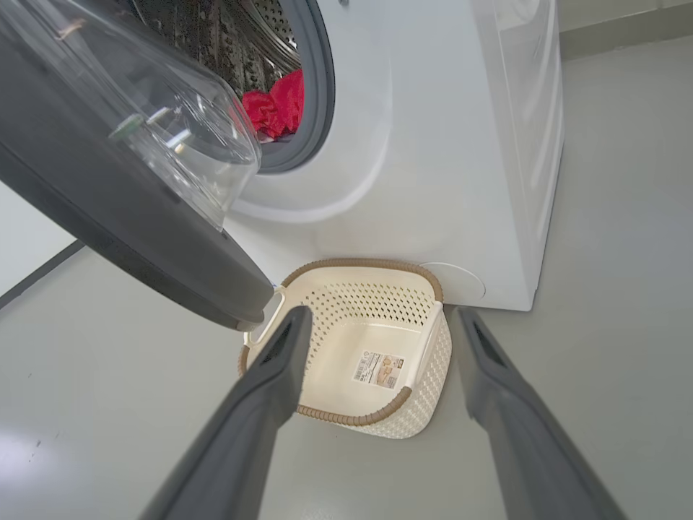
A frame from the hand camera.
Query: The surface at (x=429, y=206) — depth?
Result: 418 mm
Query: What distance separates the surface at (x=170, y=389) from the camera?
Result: 797 mm
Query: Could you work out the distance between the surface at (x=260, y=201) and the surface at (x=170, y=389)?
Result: 517 mm
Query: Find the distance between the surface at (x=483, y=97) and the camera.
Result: 293 mm
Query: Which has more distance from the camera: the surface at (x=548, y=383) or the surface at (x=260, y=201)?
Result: the surface at (x=260, y=201)
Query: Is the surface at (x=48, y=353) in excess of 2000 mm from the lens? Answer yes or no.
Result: no
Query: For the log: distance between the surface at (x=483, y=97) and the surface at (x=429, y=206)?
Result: 144 mm
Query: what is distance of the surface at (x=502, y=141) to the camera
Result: 326 mm
